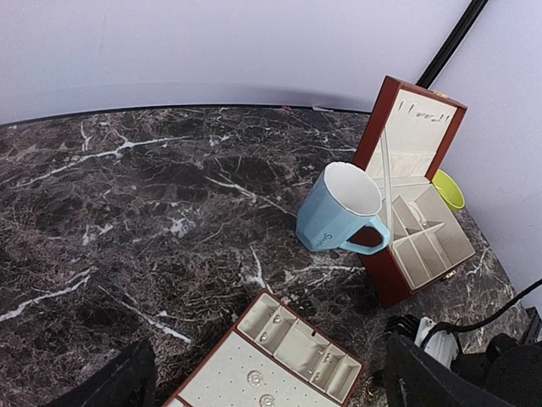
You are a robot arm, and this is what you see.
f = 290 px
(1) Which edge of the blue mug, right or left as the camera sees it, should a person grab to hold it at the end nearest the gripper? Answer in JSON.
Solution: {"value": "left"}
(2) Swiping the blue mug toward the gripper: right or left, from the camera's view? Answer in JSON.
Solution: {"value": "left"}
